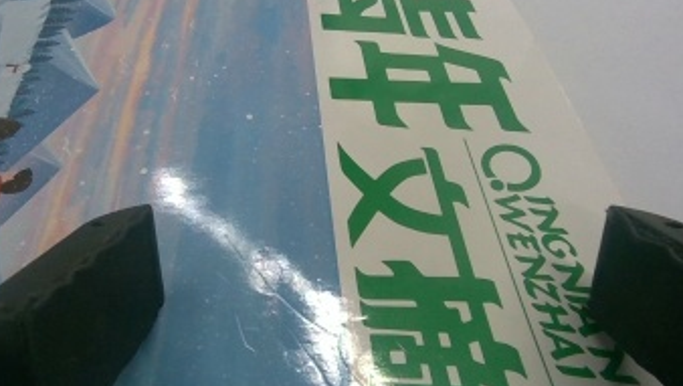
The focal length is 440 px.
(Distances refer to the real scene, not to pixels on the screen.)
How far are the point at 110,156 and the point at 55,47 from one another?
0.186 ft

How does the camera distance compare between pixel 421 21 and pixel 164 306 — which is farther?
pixel 421 21

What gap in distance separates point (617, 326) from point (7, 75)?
6.89 inches

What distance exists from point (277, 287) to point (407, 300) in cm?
2.8

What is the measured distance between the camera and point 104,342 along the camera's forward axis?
6.6cm

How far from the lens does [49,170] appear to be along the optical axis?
114mm

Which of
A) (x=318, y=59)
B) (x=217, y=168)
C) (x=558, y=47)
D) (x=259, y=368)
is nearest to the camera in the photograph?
(x=259, y=368)

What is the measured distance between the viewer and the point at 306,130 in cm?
12.3

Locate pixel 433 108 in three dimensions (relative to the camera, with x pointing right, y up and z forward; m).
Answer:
(0.027, 0.025, 0.128)

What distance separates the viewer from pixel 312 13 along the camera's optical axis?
155 millimetres

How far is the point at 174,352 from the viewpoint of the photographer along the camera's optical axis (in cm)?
8.9

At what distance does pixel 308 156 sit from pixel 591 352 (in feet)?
0.257

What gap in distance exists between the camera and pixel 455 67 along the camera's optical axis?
13.9cm

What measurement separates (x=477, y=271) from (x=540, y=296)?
1.4 centimetres

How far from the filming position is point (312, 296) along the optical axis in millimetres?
96

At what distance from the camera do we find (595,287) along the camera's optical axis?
0.085 meters

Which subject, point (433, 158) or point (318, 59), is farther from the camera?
point (318, 59)

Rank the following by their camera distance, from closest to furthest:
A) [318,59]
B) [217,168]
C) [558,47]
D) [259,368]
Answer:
[259,368], [217,168], [318,59], [558,47]

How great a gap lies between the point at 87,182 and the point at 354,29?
0.314 ft

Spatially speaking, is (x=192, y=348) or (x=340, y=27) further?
(x=340, y=27)

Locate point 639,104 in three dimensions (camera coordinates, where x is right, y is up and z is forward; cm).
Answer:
(10.4, 3.1, 15.3)

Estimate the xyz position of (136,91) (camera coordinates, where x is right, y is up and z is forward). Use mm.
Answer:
(-62, 31, 132)

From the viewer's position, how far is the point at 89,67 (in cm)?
13.8
